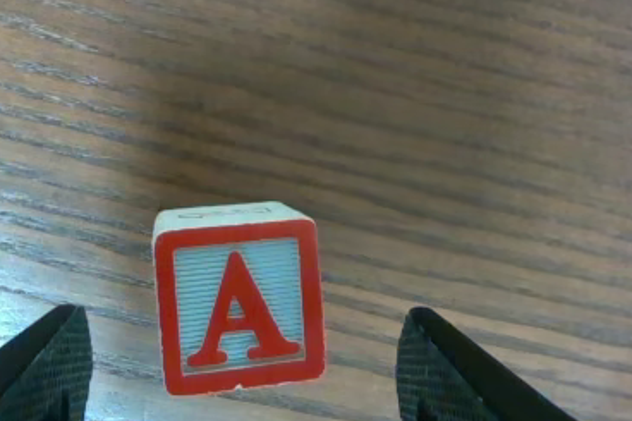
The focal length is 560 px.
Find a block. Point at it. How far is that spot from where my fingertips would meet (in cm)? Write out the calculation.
Where the fingertips would meet: at (234, 335), depth ≈ 9.5 cm
Block: at (237, 250), depth ≈ 9.6 cm
Forward = object depth - fingertip depth = 9.6 - 9.5 = 0.1 cm
Right of the fingertips ≈ 0.1 cm
Down from the fingertips ≈ -1.4 cm
Distance = √(forward² + right² + down²) = √(0.1² + 0.1² + (-1.4)²) = 1.4 cm
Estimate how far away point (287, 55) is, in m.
0.13
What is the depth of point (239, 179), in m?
0.13
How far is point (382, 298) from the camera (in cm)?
13.5
